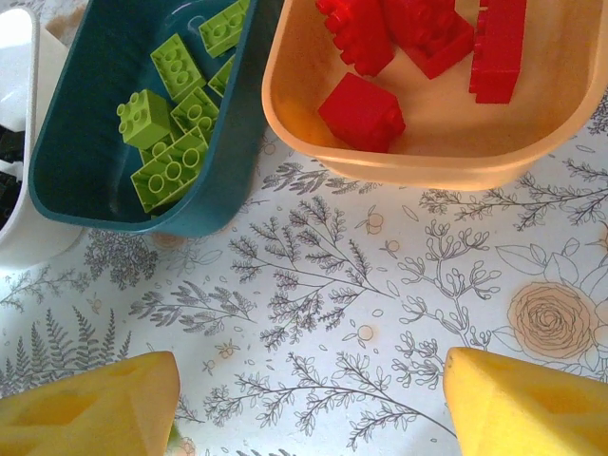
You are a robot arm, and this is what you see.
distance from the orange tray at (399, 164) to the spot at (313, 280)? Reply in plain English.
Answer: 10.1 centimeters
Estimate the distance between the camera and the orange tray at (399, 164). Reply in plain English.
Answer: The orange tray at (399, 164) sits about 17.1 centimeters away.
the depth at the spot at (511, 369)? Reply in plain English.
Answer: Roughly 7.7 centimeters.
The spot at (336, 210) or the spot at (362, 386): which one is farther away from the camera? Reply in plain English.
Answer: The spot at (336, 210) is the more distant one.
